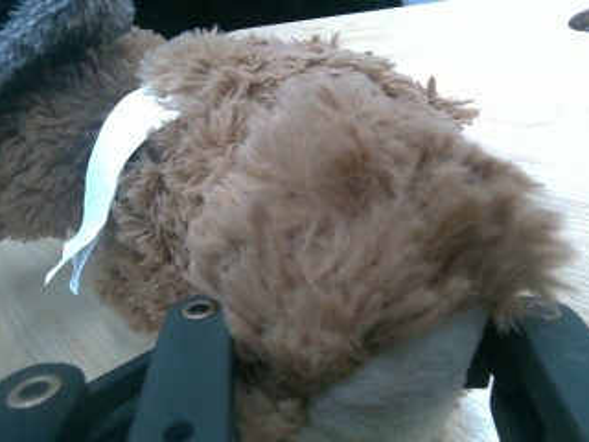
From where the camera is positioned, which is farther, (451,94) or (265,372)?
(451,94)

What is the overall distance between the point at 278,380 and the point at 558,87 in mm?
273

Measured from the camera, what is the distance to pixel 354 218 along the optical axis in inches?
2.77

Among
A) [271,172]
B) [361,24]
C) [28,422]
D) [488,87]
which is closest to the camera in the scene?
[28,422]

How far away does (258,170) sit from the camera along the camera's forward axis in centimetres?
7.7

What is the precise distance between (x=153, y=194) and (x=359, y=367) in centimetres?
6.8

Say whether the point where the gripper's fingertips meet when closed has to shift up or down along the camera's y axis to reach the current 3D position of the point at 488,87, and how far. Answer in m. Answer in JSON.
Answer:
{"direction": "up", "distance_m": 0.102}

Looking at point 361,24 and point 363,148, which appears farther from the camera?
point 361,24

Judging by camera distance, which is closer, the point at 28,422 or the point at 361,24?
the point at 28,422

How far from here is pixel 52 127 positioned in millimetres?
155

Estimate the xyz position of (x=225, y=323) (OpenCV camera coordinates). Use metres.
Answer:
(-0.012, 0.019, 0.073)

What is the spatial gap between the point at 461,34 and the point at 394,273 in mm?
370

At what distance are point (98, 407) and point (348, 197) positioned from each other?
54 millimetres

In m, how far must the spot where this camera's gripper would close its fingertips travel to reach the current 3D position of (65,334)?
0.209

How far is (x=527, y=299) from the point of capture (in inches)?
2.88

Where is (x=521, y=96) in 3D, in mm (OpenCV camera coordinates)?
(150, -82, 255)

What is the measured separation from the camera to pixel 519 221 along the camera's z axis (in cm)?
6.9

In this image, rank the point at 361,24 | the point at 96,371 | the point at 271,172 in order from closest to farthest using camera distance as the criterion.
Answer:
the point at 271,172 < the point at 96,371 < the point at 361,24

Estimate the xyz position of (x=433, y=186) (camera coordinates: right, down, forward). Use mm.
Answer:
(24, -6, 68)

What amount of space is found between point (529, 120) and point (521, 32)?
0.138 metres

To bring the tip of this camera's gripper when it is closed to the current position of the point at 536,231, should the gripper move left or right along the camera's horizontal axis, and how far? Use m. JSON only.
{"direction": "right", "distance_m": 0.029}

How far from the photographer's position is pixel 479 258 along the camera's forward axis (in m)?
0.069

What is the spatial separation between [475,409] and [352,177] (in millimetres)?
105

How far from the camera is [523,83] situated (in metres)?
0.267

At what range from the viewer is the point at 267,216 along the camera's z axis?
74 millimetres

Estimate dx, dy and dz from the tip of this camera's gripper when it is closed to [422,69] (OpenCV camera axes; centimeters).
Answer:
(9.5, -13.6, 22.4)

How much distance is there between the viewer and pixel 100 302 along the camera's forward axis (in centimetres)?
25.4
